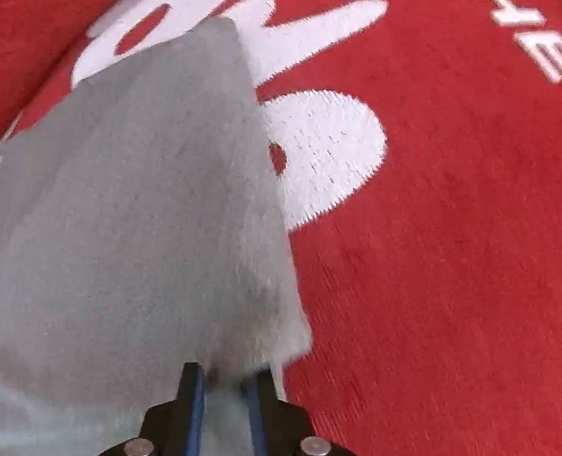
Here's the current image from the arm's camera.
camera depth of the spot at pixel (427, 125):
13.8cm
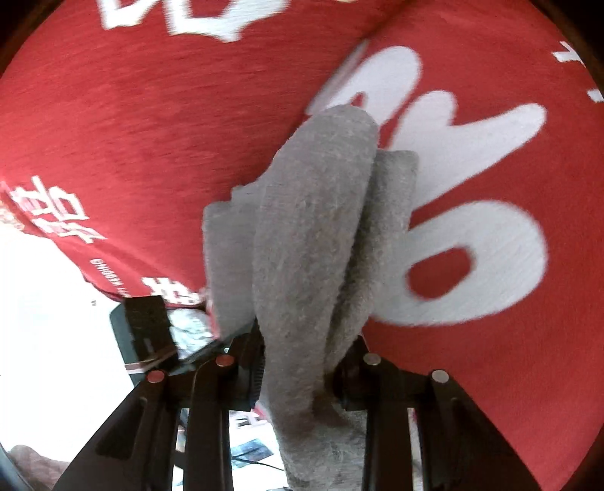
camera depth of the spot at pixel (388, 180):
8.8cm
